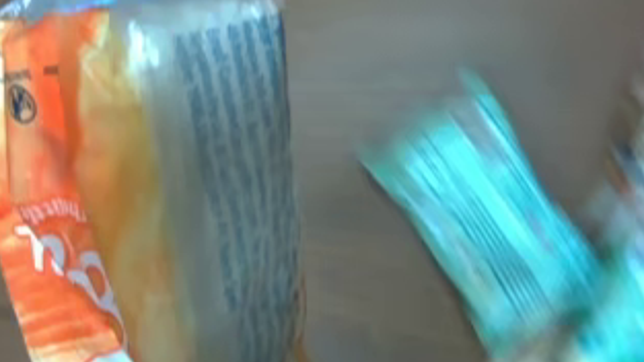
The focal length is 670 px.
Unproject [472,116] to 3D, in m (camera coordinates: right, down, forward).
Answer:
(0.076, -0.034, 0.359)

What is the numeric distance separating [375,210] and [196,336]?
0.31 meters

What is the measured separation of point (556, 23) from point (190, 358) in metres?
0.35

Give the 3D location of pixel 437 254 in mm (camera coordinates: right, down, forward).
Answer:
(60, 39, 370)

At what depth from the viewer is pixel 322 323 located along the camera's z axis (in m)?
0.39

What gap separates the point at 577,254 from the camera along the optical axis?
0.36 m

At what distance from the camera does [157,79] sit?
7.0 cm

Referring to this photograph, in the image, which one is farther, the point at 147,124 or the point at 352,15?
the point at 352,15

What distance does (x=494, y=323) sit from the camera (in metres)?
0.37

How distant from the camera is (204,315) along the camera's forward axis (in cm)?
7.8

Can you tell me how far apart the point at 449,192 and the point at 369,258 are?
0.06 metres

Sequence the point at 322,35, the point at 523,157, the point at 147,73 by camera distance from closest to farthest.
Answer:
1. the point at 147,73
2. the point at 523,157
3. the point at 322,35

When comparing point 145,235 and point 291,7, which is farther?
point 291,7

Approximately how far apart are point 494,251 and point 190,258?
0.30 meters

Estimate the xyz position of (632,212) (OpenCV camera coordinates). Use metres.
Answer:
(0.157, 0.016, 0.365)

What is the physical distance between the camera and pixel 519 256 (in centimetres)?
36.1

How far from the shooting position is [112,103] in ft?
0.23

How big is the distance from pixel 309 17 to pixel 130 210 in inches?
12.93

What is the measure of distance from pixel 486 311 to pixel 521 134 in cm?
9.8

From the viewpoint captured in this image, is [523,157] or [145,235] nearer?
[145,235]

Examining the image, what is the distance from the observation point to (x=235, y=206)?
85 mm

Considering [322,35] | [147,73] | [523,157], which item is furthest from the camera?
[322,35]

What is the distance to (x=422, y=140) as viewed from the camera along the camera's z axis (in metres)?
0.36
